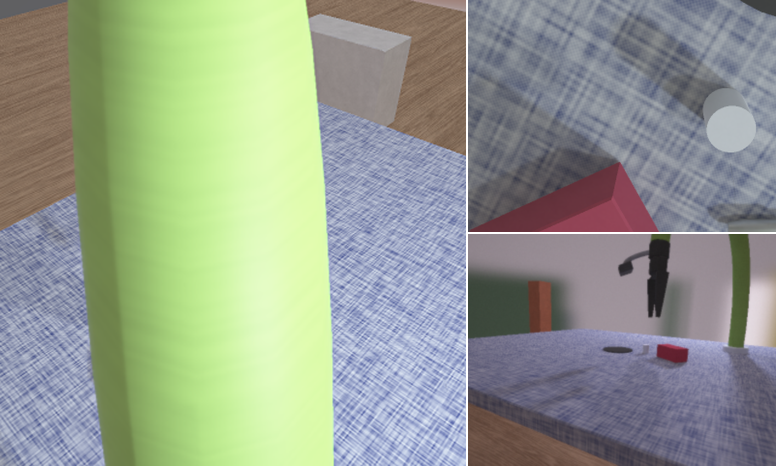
* **the cap at (728, 120) z-depth:** 9 inches.
* **distance between the cap at (728, 120) and the plug at (762, 227):** 3 inches.
* **depth reading for the plug at (762, 227):** 10 inches.
* **distance the spot at pixel (675, 190) to the spot at pixel (587, 220):** 2 inches.
* **distance the spot at pixel (559, 151) to the spot at pixel (703, 212):** 3 inches.
* **camera range to the spot at pixel (675, 190):** 11 inches.
